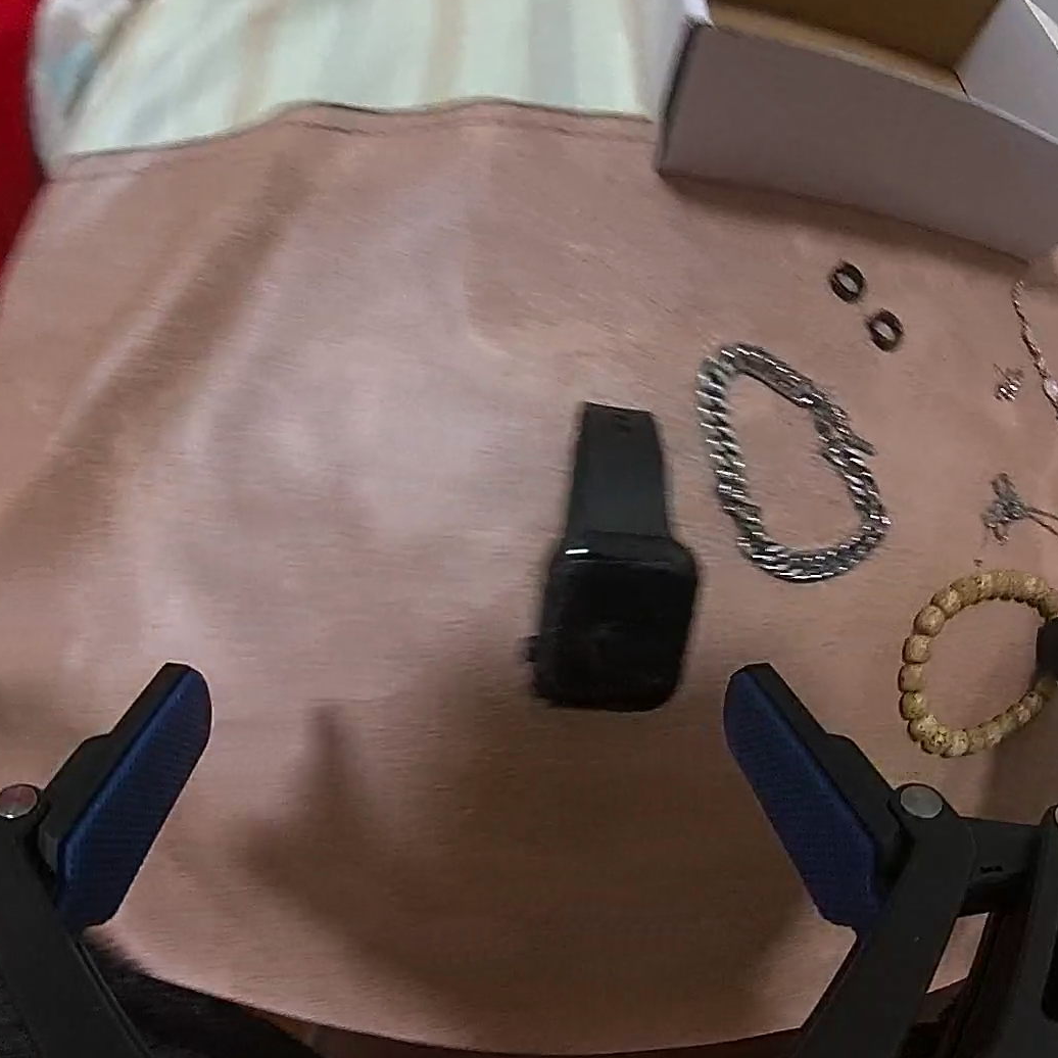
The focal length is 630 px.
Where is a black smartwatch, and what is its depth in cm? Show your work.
Pixel: (614, 597)
Edges: (553, 550), (699, 577)
Size in the image = √((699 − 553)² + (577 − 550)²) = 148 px
Actual size ≈ 3.0 cm
Depth = focal length × actual size ÷ size in the image = 630 × 3.0 ÷ 148 = 12.8 cm
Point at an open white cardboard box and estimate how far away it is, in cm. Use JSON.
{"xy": [868, 130], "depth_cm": 14.0}
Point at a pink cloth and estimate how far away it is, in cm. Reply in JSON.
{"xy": [307, 426], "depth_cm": 17.9}
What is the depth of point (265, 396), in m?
0.181
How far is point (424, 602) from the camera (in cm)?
16.9
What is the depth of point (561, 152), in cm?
19.1
